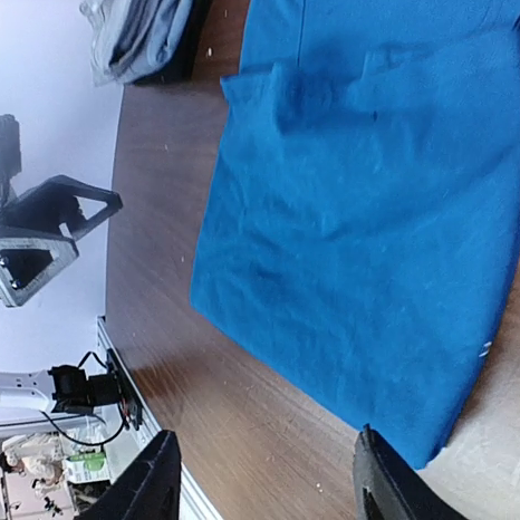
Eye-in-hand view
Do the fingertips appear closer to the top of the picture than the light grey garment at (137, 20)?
No.
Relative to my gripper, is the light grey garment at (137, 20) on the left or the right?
Left, judging by the image.
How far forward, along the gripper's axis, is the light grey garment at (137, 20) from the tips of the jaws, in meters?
It's 0.364 meters.
